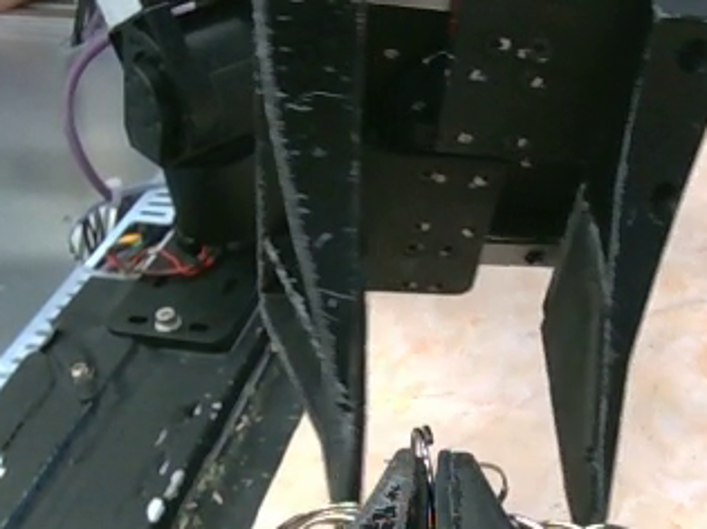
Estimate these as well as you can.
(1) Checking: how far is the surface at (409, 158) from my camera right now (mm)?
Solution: 219 millimetres
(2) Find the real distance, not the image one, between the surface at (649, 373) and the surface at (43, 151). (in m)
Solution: 0.455 metres
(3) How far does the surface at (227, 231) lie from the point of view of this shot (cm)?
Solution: 51.6 centimetres
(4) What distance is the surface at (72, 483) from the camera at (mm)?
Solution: 404 millimetres
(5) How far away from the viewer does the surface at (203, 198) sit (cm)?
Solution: 50.2 centimetres
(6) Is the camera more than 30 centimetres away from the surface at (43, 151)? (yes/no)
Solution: yes
